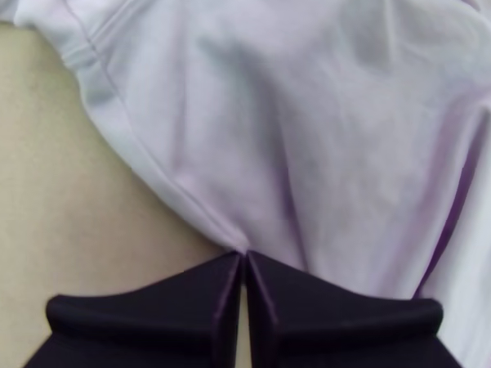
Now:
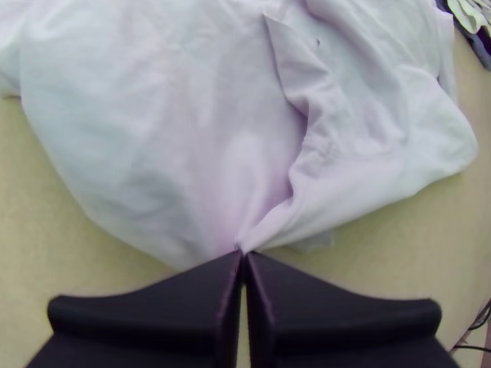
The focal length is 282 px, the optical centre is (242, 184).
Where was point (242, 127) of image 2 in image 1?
hidden
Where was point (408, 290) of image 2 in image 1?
out of view
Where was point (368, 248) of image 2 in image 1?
out of view
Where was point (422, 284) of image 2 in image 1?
out of view
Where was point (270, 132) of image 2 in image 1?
hidden
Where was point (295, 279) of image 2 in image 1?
on the gripper
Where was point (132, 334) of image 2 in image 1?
on the gripper
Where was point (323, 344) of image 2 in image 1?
on the gripper
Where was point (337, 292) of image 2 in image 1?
on the gripper
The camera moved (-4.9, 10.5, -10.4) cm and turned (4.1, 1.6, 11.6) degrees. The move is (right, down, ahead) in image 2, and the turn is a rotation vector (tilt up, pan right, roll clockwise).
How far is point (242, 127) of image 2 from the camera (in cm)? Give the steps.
Same point in image 1: hidden, so can't triangulate
Depth by eye ≈ 18.8 cm
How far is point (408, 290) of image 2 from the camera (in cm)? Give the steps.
Same point in image 1: out of view, so can't triangulate
Depth by eye ≈ 24.6 cm
